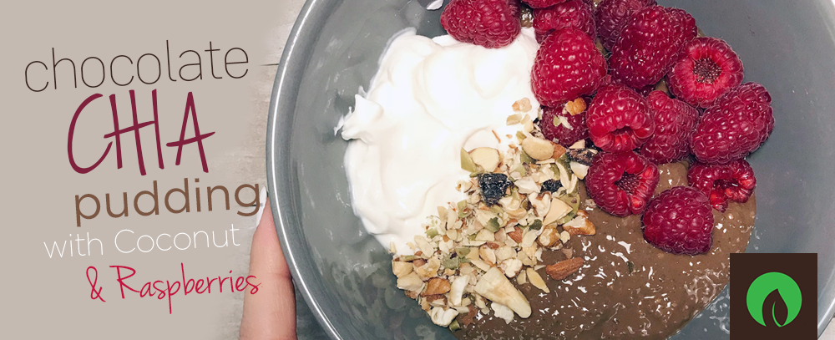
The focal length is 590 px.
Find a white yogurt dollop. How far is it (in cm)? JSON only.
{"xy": [428, 127], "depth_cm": 15.6}
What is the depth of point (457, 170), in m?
0.157
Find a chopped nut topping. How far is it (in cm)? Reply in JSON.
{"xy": [499, 227], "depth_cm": 15.8}
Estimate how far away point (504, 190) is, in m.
0.156
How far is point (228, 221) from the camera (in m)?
0.212
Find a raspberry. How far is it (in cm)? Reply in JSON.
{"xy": [650, 45], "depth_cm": 15.0}
